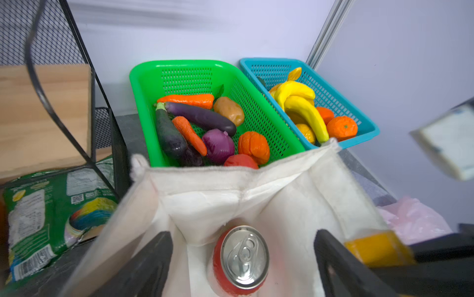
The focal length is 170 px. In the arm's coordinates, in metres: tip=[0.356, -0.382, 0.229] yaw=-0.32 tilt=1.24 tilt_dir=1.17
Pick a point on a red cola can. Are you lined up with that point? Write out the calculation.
Red cola can: pixel (239, 261)
Spot straight below the gripper: (212, 278)
Gap right in the picture: about 0.024 m
Gap up in the picture: about 0.010 m
Picture right, in the arm's axes = (cos(yaw), sin(yaw)) = (cos(-0.32), sin(-0.32)) = (0.949, -0.315)
Picture up, in the arm's axes = (-sin(yaw), cos(yaw)) = (0.315, 0.949)
Move = gap right * picture right + gap up * picture up = 0.024 * (0.949, -0.315) + 0.010 * (0.315, 0.949) = (0.026, 0.002) m
Target = tip + move = (0.356, -0.382) + (0.026, 0.002) = (0.382, -0.380) m
Distance to move = sqrt(0.026^2 + 0.002^2) = 0.026 m
Lined up (within 0.02 m)? 0.026 >= 0.02, so no
